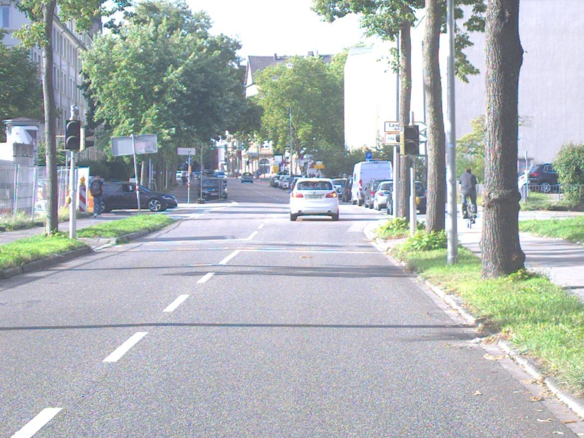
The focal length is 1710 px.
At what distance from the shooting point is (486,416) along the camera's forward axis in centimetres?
1112

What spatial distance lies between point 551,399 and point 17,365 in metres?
4.72

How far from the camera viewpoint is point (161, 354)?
1510cm

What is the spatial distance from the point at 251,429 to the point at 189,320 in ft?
27.7

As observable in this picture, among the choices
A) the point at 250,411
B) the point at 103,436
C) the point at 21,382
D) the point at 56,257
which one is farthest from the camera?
the point at 56,257

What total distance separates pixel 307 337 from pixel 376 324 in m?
2.00

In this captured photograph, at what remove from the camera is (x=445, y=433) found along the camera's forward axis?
1051cm

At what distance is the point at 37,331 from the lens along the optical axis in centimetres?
1768

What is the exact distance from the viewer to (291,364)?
14.4 m

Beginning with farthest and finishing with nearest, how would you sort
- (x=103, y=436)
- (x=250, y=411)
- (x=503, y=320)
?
(x=503, y=320) > (x=250, y=411) > (x=103, y=436)

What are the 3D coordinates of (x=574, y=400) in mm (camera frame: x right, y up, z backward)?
(1935, -1234, -11657)

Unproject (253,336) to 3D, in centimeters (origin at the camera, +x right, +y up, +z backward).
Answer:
(-39, -116, -1699)

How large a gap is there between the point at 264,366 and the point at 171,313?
5.60 meters

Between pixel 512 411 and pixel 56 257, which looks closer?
pixel 512 411

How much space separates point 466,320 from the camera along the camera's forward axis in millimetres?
19507

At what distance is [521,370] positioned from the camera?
1407cm

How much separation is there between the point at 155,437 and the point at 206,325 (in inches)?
321

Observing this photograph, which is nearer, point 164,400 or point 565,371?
point 164,400

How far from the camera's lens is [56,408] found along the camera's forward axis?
11498mm

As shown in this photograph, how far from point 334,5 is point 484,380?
119 feet

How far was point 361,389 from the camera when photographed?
41.1 ft

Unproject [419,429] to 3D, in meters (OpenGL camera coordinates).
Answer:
(0.79, -1.30, -10.60)

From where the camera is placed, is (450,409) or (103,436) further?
(450,409)
